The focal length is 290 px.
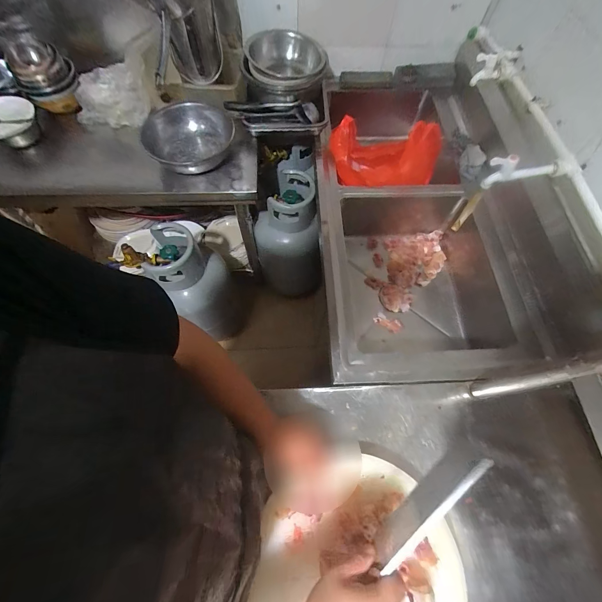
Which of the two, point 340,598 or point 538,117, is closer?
point 340,598

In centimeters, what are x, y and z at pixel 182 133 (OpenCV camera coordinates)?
(-42.6, -60.5, 106.2)

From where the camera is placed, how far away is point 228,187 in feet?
3.308

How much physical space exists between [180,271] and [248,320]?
75.2 centimetres

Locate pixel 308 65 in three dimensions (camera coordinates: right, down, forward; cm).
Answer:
(2.7, -88.0, 110.0)

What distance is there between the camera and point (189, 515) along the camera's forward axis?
0.841ft

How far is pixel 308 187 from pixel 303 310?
0.679 metres

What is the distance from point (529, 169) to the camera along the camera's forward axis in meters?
0.731

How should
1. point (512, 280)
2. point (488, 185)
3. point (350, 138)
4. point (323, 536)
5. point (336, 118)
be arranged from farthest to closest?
point (336, 118) > point (350, 138) > point (512, 280) > point (488, 185) > point (323, 536)

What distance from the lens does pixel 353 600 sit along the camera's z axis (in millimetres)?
324

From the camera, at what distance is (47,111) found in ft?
3.832

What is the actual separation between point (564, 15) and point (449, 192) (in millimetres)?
556

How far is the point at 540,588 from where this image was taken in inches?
21.82

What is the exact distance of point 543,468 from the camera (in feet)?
2.023

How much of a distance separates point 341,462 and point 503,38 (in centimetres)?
140.3

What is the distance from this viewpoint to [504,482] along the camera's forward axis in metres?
0.615

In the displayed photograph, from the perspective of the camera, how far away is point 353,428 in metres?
0.657

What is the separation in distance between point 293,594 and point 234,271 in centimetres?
128.5

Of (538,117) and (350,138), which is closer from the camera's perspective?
(538,117)

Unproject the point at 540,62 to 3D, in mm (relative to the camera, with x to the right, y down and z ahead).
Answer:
(783, -779, 962)

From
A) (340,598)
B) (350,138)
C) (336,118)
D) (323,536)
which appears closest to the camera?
(340,598)

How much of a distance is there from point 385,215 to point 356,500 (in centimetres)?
93.6

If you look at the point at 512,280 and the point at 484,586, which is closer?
the point at 484,586
